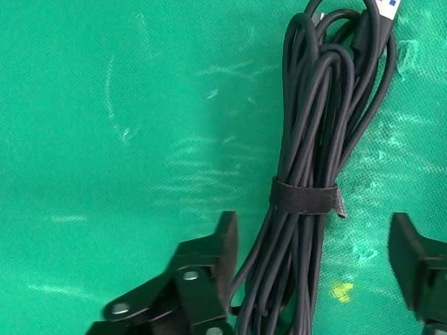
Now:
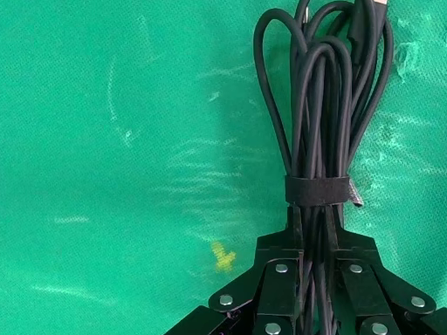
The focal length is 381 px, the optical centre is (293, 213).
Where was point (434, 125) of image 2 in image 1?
[434, 123]
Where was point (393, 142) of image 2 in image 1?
[392, 141]
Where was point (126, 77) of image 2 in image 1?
[124, 74]
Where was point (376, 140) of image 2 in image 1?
[376, 138]
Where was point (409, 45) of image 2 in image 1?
[410, 43]
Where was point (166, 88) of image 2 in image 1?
[164, 86]
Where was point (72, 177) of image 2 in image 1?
[70, 176]
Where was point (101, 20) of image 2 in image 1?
[99, 17]
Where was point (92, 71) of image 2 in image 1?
[89, 68]
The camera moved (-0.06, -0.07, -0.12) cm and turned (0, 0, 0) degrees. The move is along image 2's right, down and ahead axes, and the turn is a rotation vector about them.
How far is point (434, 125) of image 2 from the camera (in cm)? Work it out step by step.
In image 1: (434, 123)
Lens distortion: small
Without the rotation = (434, 123) rotated by (0, 0, 0) degrees = (434, 123)
Disparity in y = 123 - 125 = -2 px, too small to triangulate
Depth by eye ~ 17.0 cm
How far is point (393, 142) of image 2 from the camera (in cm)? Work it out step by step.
In image 1: (392, 141)
Lens distortion: small
Without the rotation = (392, 141) rotated by (0, 0, 0) degrees = (392, 141)
Disparity in x = 392 - 393 = -1 px, too small to triangulate
Depth by eye ~ 17.3 cm
